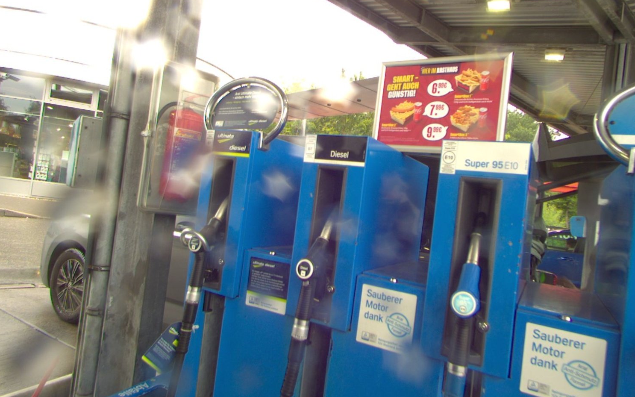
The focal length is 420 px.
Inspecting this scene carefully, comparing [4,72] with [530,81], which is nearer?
[530,81]

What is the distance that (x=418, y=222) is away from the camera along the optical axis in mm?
1628

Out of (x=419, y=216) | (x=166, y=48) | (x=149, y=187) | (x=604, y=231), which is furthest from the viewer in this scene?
(x=166, y=48)

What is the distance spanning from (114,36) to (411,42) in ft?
5.15

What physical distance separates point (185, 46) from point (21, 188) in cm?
1377

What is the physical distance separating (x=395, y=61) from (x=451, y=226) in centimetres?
103

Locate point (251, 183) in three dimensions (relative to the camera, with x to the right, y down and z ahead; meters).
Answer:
(-0.22, -0.05, 1.38)

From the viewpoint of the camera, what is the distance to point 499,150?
1200 mm

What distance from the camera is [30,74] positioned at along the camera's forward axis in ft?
41.9

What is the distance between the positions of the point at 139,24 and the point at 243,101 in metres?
0.92

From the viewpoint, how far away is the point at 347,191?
126 cm

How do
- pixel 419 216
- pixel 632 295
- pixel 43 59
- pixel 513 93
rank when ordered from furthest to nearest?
pixel 43 59
pixel 632 295
pixel 419 216
pixel 513 93

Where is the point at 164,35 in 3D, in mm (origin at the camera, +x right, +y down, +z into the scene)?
(-729, -749, 1974)

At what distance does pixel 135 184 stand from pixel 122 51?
62 cm

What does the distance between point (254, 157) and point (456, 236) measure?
1.29m

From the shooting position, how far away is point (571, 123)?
14.2 metres

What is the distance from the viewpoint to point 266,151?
1.37 meters

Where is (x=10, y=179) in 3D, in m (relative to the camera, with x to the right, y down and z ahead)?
(-9.43, -0.57, 12.73)

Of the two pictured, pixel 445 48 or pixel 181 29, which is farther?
pixel 181 29

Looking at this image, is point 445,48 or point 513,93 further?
point 445,48

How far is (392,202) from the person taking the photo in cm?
133

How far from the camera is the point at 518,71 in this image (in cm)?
124

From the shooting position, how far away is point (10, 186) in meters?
12.7
